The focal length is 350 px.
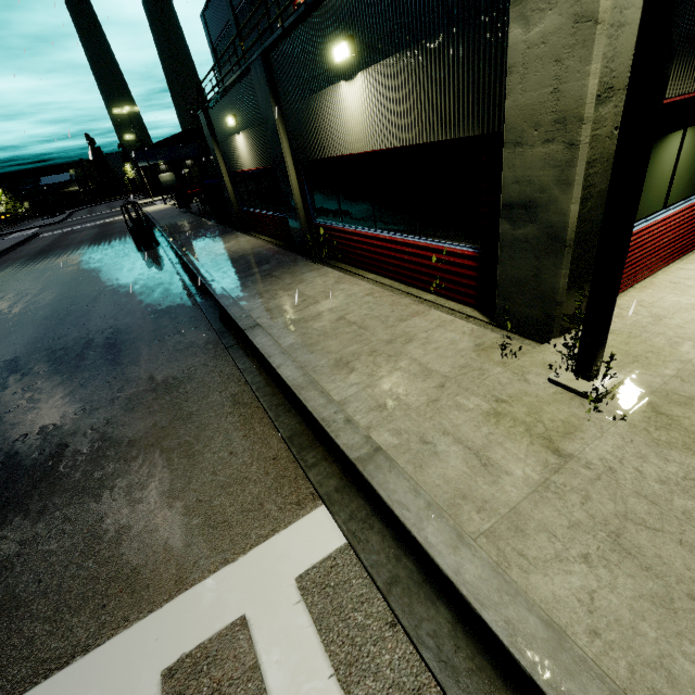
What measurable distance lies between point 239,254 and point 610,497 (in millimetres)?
11970

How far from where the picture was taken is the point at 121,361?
23.0 ft

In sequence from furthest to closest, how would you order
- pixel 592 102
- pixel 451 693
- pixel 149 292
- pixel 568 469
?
pixel 149 292 > pixel 592 102 > pixel 568 469 > pixel 451 693

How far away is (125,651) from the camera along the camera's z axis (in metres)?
2.61

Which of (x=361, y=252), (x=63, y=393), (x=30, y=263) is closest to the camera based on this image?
(x=63, y=393)

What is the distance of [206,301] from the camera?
9047mm

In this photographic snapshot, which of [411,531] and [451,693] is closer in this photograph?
[451,693]

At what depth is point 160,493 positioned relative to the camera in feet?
12.7

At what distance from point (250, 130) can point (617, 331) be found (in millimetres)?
12023

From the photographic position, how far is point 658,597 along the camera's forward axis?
2.12 m

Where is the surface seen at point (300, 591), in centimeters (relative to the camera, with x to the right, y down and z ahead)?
(-37, 193, 276)

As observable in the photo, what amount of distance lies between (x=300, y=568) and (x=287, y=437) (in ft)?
5.01

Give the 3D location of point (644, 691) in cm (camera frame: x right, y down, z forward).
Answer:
(155, 179, 181)

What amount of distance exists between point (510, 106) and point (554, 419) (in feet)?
11.4

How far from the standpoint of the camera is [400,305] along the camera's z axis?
6.33m

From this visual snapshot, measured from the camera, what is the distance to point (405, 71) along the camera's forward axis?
17.2 feet

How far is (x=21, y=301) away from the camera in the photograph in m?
13.0

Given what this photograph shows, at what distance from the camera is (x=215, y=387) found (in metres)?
5.55

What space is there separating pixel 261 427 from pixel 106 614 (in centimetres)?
220

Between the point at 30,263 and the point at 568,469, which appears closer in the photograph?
the point at 568,469

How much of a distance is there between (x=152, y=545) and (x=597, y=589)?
3654 millimetres

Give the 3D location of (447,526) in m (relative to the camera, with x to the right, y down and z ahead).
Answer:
(0.78, 1.39, 2.70)
